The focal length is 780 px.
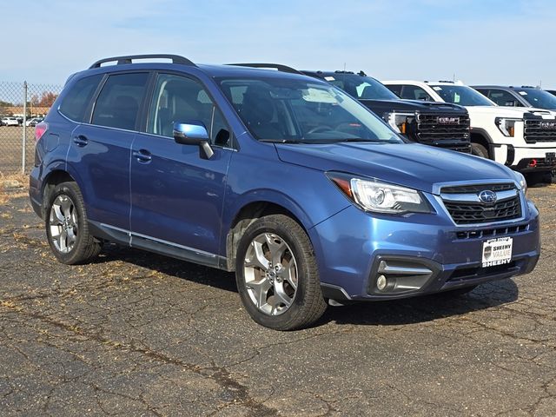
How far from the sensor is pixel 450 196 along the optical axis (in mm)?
4859

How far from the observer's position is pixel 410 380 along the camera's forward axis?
4.27 metres

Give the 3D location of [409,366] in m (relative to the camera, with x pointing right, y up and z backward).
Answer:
(0.76, -0.91, -4.50)

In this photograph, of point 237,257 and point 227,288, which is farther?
point 227,288

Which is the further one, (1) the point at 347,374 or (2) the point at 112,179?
(2) the point at 112,179

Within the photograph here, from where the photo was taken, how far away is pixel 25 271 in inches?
276

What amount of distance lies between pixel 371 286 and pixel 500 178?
1279 millimetres

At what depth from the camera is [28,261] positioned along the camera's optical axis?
24.5 feet

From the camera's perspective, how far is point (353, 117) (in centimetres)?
643

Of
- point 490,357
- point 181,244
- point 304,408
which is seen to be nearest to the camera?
point 304,408

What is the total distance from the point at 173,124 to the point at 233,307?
151 centimetres

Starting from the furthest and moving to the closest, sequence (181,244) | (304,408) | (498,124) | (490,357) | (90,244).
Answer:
(498,124), (90,244), (181,244), (490,357), (304,408)

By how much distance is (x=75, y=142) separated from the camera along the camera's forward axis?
6965mm

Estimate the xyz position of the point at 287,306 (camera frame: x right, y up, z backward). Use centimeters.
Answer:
(7, -64, -508)

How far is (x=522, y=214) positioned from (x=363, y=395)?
2.01 meters

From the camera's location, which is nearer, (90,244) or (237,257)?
(237,257)

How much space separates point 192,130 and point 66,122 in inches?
88.0

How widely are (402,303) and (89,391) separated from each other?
2.66m

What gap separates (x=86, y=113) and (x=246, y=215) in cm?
243

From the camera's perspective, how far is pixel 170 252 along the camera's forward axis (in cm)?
599

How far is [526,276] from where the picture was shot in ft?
22.5

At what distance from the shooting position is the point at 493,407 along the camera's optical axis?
12.8ft

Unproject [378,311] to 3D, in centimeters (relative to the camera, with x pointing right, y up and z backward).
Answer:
(73, -75, -567)
